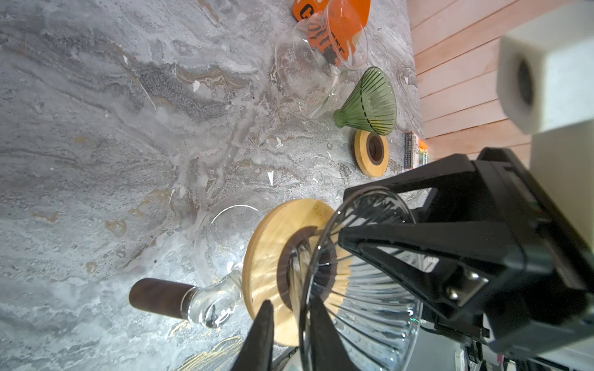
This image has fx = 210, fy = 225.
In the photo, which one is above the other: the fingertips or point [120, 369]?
the fingertips
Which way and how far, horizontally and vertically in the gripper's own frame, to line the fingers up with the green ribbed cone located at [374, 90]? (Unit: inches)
5.5 in to the right and 2.8 in up
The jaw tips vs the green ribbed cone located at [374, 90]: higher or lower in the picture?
lower
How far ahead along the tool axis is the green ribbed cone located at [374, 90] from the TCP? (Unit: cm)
30.7 cm
